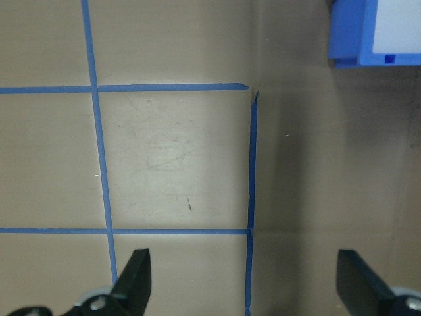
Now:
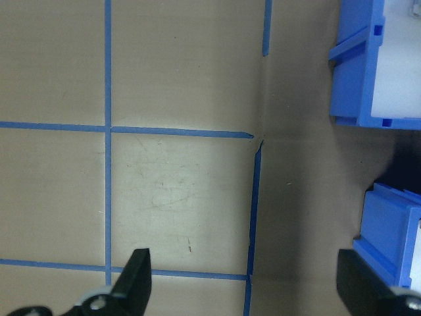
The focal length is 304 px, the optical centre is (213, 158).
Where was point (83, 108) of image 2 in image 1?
[65, 68]
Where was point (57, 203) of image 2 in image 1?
[51, 170]
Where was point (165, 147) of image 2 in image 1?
[156, 105]
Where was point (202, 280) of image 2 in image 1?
[204, 236]
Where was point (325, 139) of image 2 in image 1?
[325, 85]
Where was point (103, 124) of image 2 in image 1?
[89, 83]
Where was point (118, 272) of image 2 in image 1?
[120, 233]
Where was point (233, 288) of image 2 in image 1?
[235, 243]
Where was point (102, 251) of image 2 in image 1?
[102, 215]
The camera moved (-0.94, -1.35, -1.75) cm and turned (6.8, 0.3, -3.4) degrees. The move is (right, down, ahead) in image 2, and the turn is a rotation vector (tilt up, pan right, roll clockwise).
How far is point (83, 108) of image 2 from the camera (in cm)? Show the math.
Same point in image 1: (65, 68)
Lens distortion: small
With the camera's turn undone = (65, 68) rotated by (-6.8, -0.3, 3.4) degrees = (72, 98)
Disparity in x = 72 − 83 = -11 px
Pixels from centre = 72 − 213 = -141 px
Depth = (focal length × move right − pixels from centre × move ahead) / disparity = (304 × (-0.94) − (-141) × (-1.75)) / (-11) = (-285.76 − 246.75) / (-11) = -532.51 / (-11) = 48.4 cm
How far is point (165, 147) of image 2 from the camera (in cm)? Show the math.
Same point in image 1: (156, 105)
Lens distortion: small
With the camera's turn undone = (156, 105) rotated by (-6.8, -0.3, 3.4) degrees = (157, 138)
Disparity in y = 138 − 147 = -9 px, too small to triangulate
Estimated depth ≈ 48.3 cm
